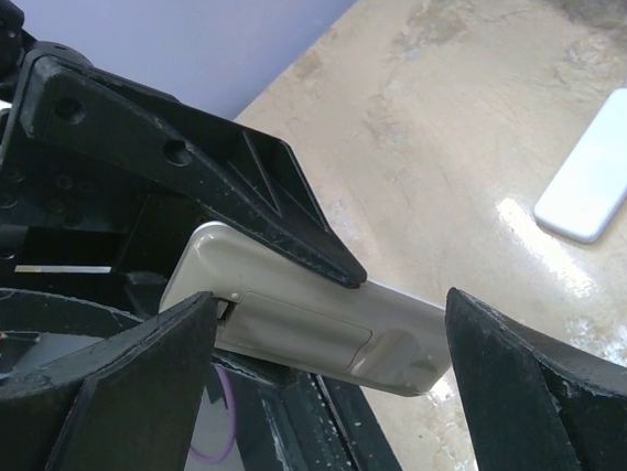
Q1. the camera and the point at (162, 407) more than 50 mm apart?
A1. Yes.

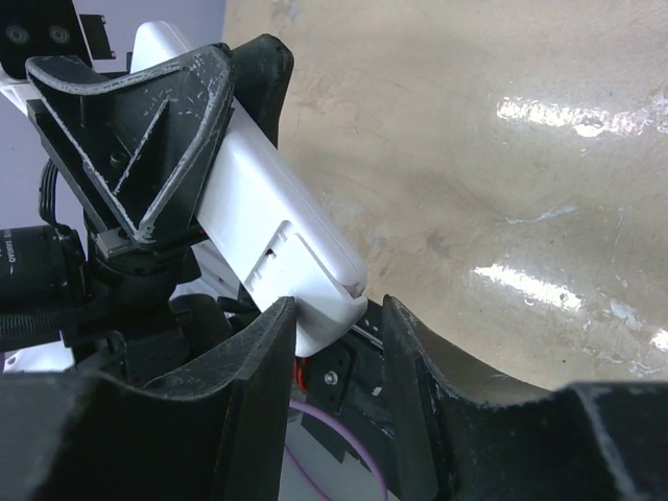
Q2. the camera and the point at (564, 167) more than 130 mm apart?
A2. Yes.

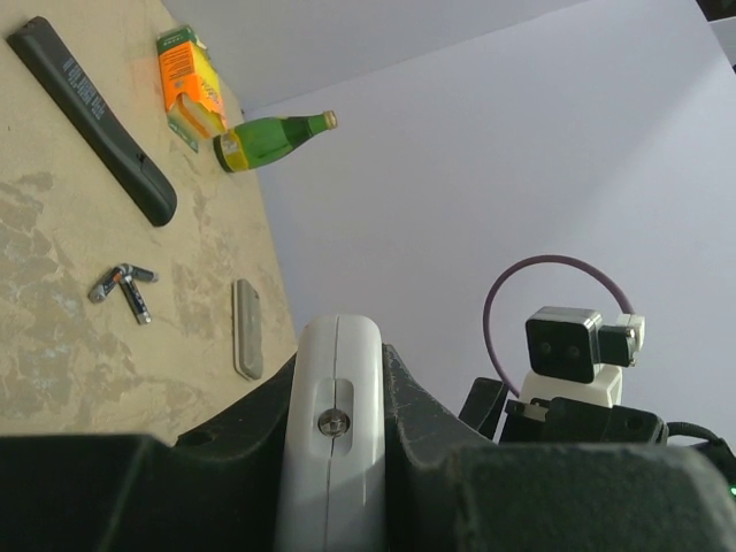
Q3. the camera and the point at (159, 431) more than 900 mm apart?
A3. No.

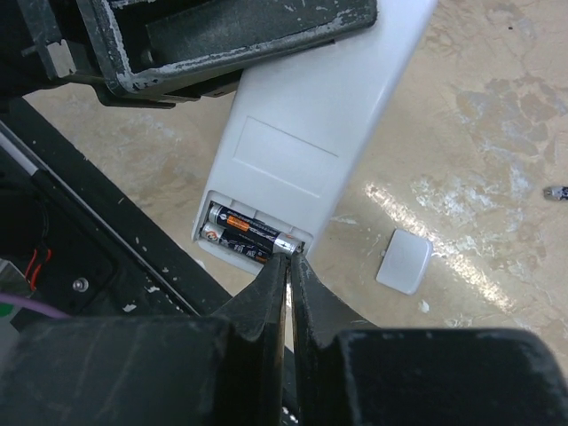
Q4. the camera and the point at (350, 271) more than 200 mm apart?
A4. Yes.

